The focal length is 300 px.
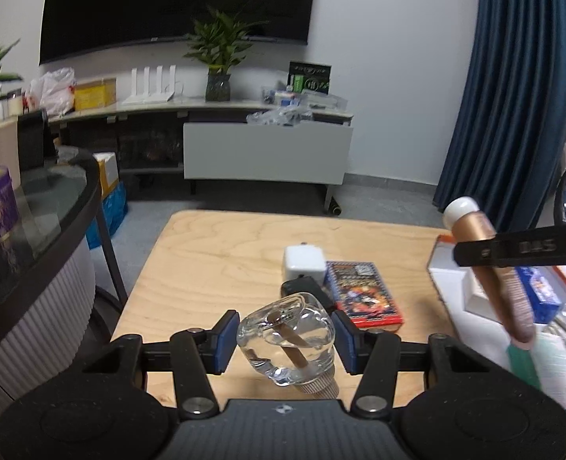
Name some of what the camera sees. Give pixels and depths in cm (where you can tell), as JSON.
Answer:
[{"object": "glass bottle", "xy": [287, 342]}, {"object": "worktop", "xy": [216, 265], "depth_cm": 31.7}]

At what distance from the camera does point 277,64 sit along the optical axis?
4.219 ft

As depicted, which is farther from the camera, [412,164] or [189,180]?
[412,164]

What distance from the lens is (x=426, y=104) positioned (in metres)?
1.42

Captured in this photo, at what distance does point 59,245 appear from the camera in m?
0.23

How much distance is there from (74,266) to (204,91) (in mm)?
1197

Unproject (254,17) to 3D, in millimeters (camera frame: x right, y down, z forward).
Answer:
(-129, -975, 1080)

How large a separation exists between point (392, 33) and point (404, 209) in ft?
3.14

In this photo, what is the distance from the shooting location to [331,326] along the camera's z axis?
0.14 metres

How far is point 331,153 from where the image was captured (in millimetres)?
1062

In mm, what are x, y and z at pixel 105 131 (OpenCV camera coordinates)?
(-728, -417, 1006)

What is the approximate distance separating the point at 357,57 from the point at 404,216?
33.75 inches

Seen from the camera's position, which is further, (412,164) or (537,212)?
(412,164)

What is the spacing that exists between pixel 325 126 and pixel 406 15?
91.2 centimetres

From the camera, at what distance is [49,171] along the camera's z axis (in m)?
0.37

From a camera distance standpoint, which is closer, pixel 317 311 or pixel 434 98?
pixel 317 311

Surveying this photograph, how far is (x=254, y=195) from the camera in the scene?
55.07 inches

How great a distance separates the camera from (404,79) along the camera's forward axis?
4.400 feet
